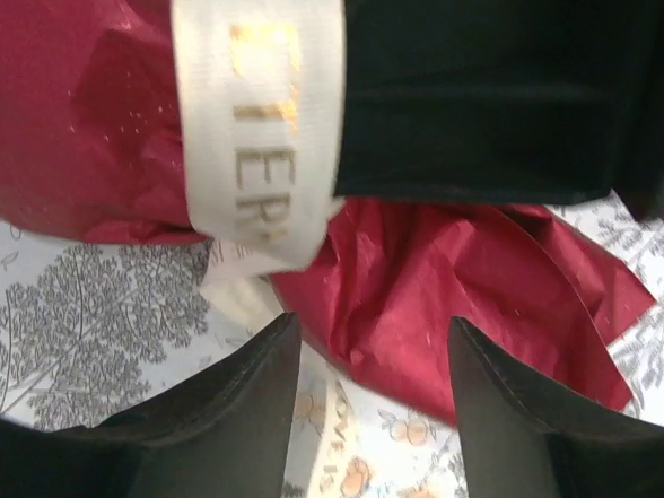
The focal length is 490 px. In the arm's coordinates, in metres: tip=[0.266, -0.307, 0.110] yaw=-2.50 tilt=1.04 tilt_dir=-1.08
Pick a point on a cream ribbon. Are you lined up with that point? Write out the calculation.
Cream ribbon: pixel (259, 124)
Spot straight below the gripper: (347, 329)
Gap right in the image: about -0.036 m
Gap up in the image: about 0.030 m
Image right, in the arm's axes = (cos(yaw), sin(yaw)) = (cos(-2.50), sin(-2.50)) = (-0.801, -0.598)
Image up, in the arm's axes = (-sin(yaw), cos(yaw)) = (0.598, -0.801)
Move = gap right * image right + gap up * image up = -0.036 * (-0.801, -0.598) + 0.030 * (0.598, -0.801) = (0.047, -0.003) m
Goal = tip + move = (0.266, -0.307) + (0.047, -0.003) = (0.313, -0.310) m
Length of the move = sqrt(0.047^2 + (-0.003)^2) = 0.047 m
Lined up (within 0.02 m)? 0.047 >= 0.02, so no
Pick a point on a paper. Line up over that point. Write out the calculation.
Paper: pixel (38, 102)
Spot straight below the gripper: (347, 329)
Gap right in the image: about -0.106 m
Gap up in the image: about 0.069 m
Image right, in the arm's axes = (cos(yaw), sin(yaw)) = (cos(-2.50), sin(-2.50)) = (-0.801, -0.598)
Image up, in the arm's axes = (-sin(yaw), cos(yaw)) = (0.598, -0.801)
Move = gap right * image right + gap up * image up = -0.106 * (-0.801, -0.598) + 0.069 * (0.598, -0.801) = (0.126, 0.008) m
Goal = tip + move = (0.266, -0.307) + (0.126, 0.008) = (0.392, -0.299) m
Length of the move = sqrt(0.126^2 + 0.008^2) = 0.126 m
Lined up already (within 0.02 m)? 0.126 >= 0.02, so no
